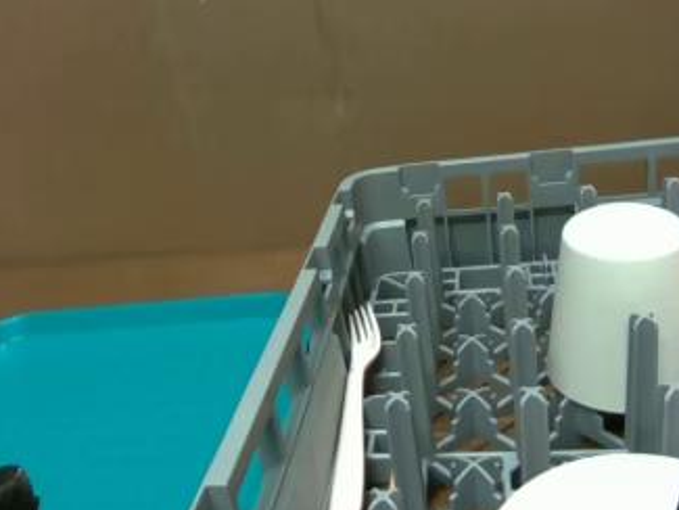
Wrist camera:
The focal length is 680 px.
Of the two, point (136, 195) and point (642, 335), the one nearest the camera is point (642, 335).
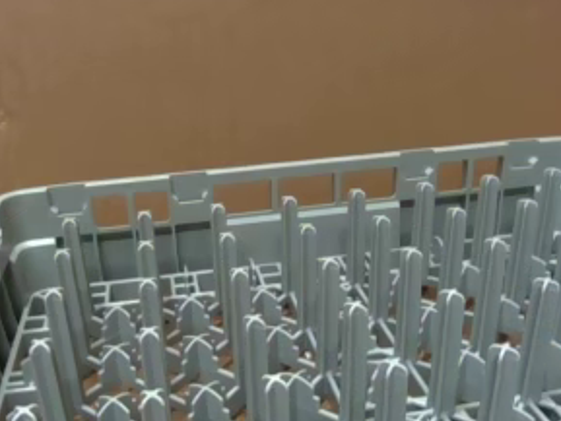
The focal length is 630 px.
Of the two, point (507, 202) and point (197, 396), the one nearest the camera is point (197, 396).
